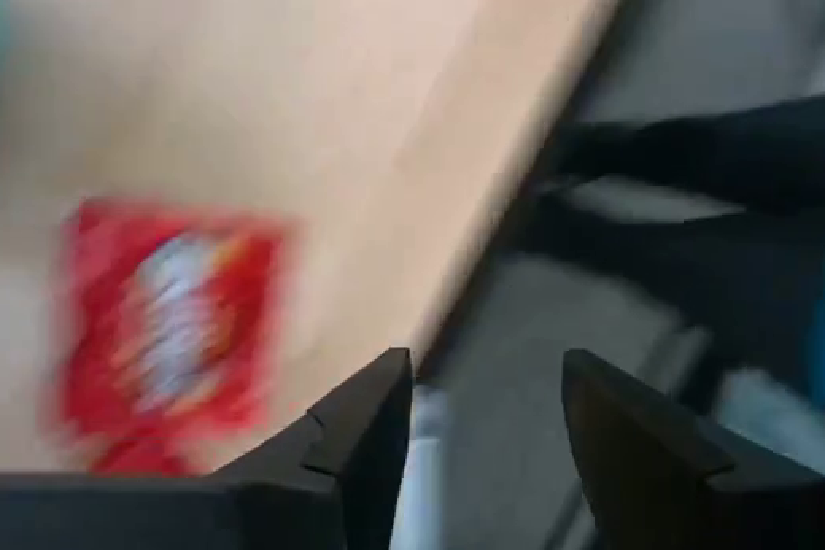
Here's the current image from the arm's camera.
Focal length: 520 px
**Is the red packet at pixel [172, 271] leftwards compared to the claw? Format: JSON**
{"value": true}

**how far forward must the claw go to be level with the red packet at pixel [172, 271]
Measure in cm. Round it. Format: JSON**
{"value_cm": 8}

